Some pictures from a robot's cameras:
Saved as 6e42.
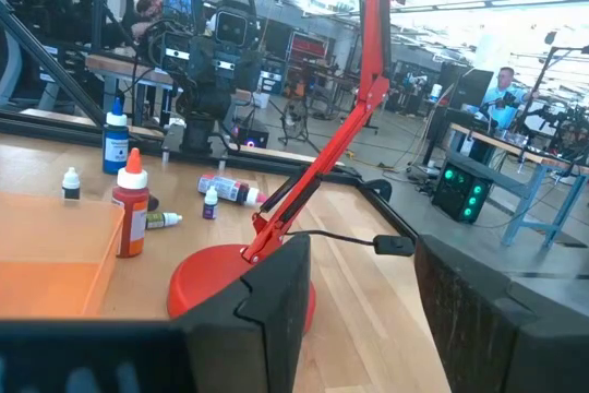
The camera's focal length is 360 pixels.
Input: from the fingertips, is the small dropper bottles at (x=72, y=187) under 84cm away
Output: Yes.
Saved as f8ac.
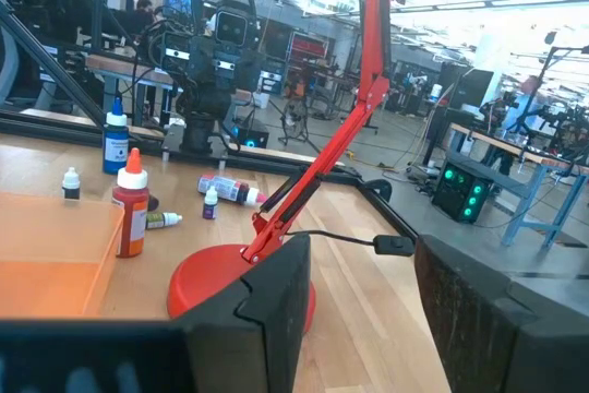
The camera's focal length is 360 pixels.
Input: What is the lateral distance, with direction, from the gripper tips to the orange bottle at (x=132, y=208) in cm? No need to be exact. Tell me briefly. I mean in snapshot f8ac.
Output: Roughly 21cm left for the orange bottle at (x=132, y=208).
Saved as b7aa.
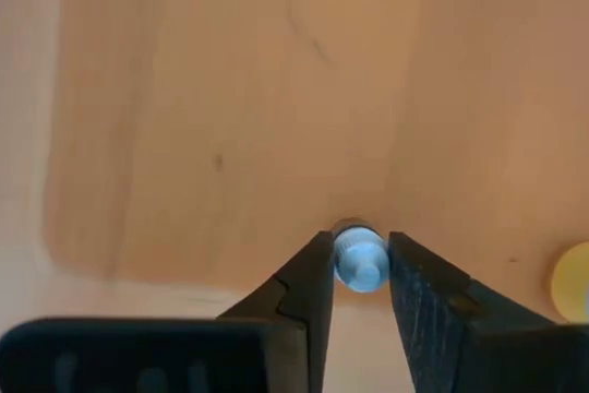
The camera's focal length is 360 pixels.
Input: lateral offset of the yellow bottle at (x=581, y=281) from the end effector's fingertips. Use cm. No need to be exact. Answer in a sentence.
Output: My estimate is 8cm right.
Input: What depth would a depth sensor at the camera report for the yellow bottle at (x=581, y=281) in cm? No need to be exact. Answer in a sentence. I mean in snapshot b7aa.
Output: Its depth is about 13cm.
